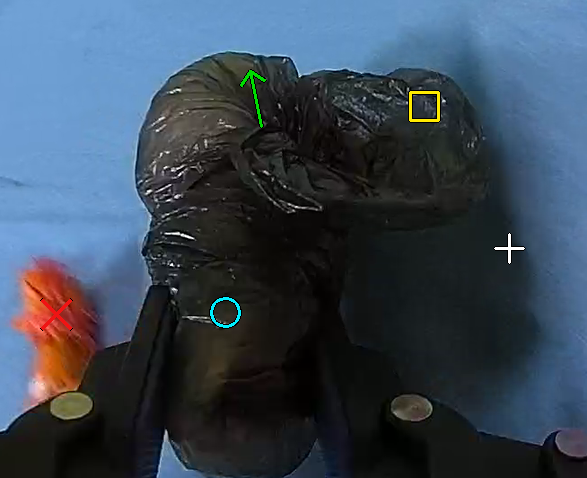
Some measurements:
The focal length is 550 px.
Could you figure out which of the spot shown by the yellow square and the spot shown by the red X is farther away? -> The spot shown by the red X.
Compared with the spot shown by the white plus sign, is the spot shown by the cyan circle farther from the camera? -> Nope.
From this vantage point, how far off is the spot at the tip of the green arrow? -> 11.8 centimeters.
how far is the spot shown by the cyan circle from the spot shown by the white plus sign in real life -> 9.2 centimeters.
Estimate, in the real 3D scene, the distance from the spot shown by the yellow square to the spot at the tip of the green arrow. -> 4.0 centimeters.
